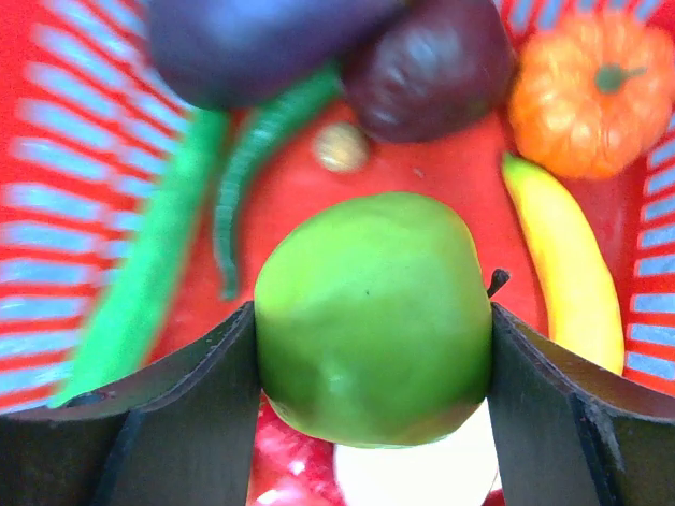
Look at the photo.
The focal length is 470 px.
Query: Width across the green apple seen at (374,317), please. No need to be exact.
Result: roughly 0.06 m
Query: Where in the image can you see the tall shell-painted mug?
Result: tall shell-painted mug not visible
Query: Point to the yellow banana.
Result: (570,269)
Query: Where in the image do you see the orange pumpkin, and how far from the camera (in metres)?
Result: (592,86), 0.21 m
